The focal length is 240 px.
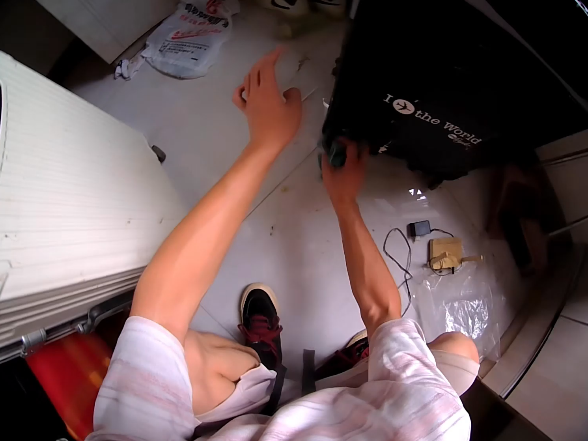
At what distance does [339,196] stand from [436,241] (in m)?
0.405

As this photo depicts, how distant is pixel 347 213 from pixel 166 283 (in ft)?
1.154

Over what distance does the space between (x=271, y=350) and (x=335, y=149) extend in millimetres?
505

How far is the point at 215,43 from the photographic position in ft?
2.200

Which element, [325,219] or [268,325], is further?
[325,219]

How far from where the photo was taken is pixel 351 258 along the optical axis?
0.451m

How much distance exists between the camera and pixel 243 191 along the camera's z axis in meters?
0.282

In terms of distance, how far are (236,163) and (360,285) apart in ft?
1.006

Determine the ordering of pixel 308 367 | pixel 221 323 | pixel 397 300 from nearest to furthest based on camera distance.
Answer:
pixel 397 300, pixel 308 367, pixel 221 323

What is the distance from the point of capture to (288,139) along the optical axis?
1.016 feet

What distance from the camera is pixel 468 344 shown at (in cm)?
27.0

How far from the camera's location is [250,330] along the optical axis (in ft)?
1.949

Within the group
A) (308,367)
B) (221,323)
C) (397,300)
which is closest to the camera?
(397,300)

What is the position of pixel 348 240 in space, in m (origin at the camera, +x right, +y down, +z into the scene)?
(0.104, 0.039, 0.457)

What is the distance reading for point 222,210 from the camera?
0.856 feet

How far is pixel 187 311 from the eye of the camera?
0.230 metres

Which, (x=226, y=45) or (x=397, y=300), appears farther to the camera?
(x=226, y=45)

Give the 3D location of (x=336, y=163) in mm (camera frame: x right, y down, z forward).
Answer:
(79, -107, 440)

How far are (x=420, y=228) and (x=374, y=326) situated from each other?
1.253 ft

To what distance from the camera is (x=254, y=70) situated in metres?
0.281

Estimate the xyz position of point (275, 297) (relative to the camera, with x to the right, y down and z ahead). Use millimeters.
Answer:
(-51, 216, 652)

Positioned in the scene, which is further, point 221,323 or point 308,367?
point 221,323

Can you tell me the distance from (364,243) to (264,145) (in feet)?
0.860
